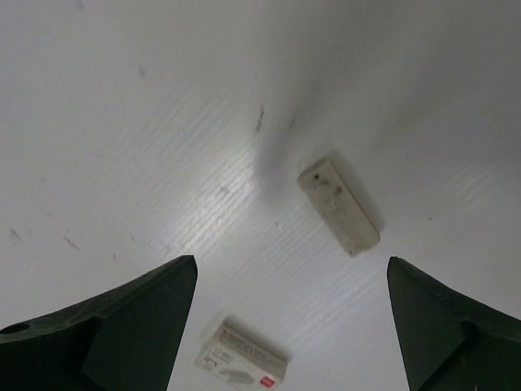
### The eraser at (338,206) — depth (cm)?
about 19.7 centimetres

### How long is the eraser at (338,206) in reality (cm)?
about 5.7 centimetres

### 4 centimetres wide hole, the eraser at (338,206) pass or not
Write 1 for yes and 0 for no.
1

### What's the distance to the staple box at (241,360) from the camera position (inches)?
about 9.3 inches

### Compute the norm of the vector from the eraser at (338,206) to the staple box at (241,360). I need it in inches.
about 4.8 inches

